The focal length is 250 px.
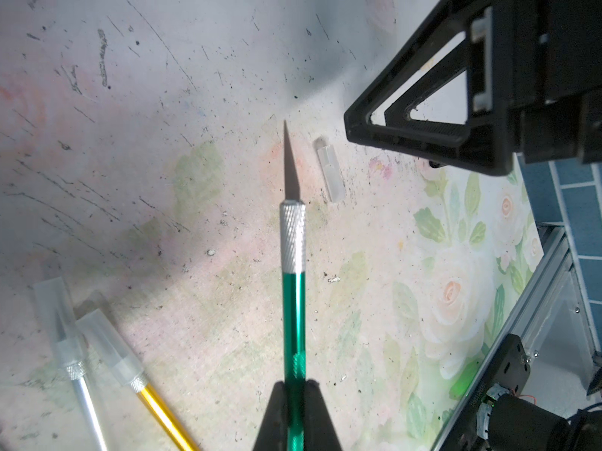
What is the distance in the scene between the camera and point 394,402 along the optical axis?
23.0 centimetres

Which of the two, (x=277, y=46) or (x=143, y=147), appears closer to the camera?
(x=143, y=147)

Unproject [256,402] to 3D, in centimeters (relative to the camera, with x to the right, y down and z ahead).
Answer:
(-3.1, 11.4, 16.7)

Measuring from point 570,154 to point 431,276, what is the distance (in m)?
0.19

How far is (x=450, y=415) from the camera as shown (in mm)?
271

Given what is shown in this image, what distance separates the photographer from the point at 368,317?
0.22 m

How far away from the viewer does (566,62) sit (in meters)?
0.08

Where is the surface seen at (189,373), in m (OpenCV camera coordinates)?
(-0.067, 0.084, 0.147)

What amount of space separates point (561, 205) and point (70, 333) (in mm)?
592

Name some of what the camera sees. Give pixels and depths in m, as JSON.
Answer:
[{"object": "green carving knife", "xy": [294, 312], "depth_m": 0.083}, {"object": "translucent protective cap", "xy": [330, 171], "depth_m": 0.200}]

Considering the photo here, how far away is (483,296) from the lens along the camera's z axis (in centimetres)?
30.4

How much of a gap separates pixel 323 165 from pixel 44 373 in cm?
19.6

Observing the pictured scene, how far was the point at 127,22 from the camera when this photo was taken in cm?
13.8

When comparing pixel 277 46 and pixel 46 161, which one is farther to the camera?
pixel 277 46

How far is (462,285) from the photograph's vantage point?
0.28m

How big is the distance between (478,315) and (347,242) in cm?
21.3

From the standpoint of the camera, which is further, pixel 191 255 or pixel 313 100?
pixel 313 100

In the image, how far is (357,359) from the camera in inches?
8.27
